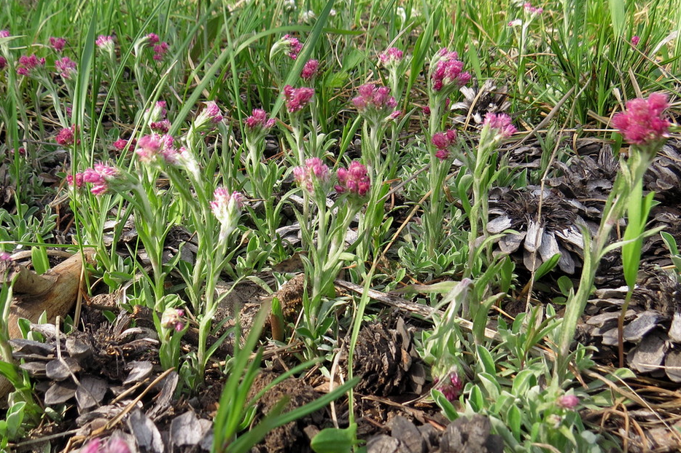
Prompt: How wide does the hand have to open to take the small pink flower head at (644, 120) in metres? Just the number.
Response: 0.019

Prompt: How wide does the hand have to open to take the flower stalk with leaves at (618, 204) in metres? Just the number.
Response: 0.020

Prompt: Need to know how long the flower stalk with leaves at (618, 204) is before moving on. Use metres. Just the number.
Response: 0.114

